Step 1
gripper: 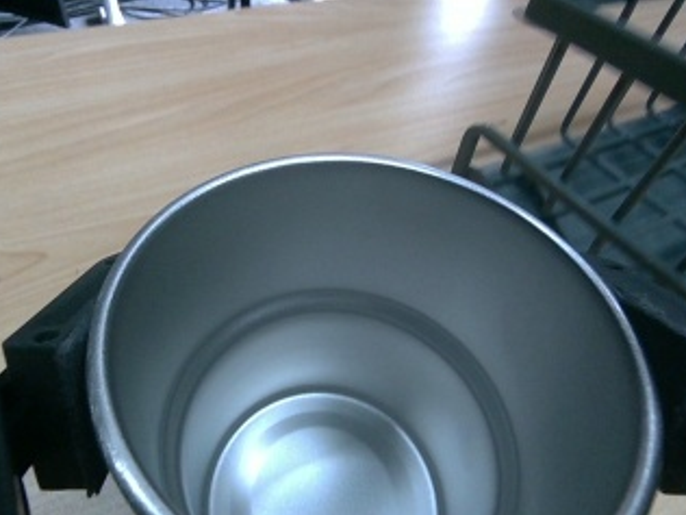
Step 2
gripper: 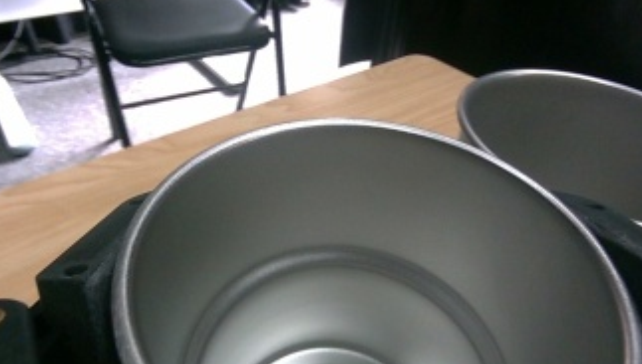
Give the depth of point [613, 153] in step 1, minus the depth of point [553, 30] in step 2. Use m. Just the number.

-0.934

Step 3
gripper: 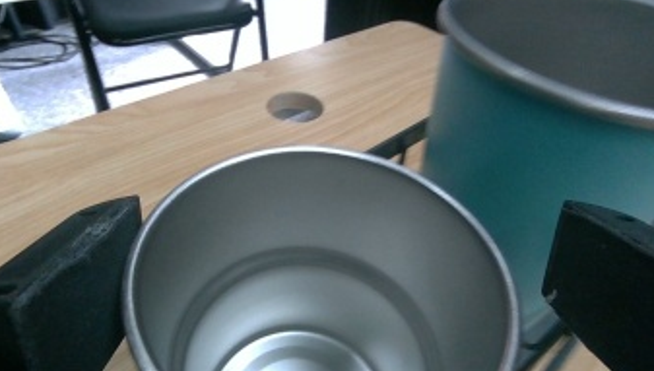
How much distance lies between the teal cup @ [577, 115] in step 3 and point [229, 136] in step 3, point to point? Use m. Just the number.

0.272

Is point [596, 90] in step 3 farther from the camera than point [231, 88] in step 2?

no

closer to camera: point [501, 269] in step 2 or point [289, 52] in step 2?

point [501, 269] in step 2

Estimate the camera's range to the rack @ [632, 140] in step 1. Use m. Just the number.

0.205

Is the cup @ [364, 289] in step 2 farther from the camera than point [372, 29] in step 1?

no

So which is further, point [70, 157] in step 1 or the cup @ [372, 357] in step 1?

point [70, 157] in step 1

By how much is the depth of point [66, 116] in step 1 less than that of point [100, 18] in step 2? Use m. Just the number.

0.762

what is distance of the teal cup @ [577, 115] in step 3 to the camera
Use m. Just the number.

0.094

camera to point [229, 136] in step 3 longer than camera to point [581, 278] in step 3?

yes

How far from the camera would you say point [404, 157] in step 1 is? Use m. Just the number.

0.244

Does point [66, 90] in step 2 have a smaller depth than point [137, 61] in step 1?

no

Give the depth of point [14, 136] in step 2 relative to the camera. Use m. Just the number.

1.285

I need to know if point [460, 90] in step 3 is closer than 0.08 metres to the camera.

no

